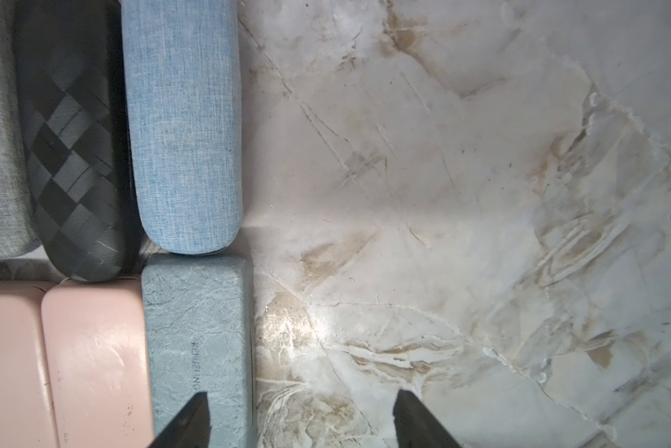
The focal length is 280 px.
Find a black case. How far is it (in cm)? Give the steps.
Pixel: (68, 33)
Opposite edges: (23, 144), (127, 133)
Apparent span = sqrt((127 - 23)^2 + (144 - 133)^2) = 105 px
True span ≈ 5.8 cm
Depth = focal length * true span / apparent span = 280 * 5.8 / 105 = 15.5 cm
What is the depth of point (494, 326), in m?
0.21
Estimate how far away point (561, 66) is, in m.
0.18
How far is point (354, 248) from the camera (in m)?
0.20
